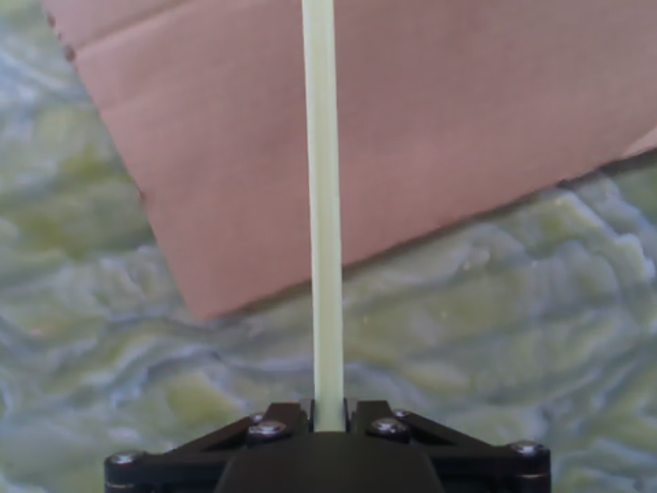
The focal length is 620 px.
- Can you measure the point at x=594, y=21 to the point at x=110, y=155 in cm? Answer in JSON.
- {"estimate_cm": 25.5}
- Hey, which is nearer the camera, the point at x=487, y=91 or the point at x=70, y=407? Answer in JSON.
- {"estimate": "point at x=487, y=91"}
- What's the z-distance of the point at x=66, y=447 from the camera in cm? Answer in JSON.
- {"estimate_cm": 38.3}
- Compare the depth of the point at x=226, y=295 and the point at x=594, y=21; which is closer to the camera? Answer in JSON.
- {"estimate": "point at x=594, y=21"}
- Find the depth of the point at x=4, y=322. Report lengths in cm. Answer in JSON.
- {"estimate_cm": 35.8}
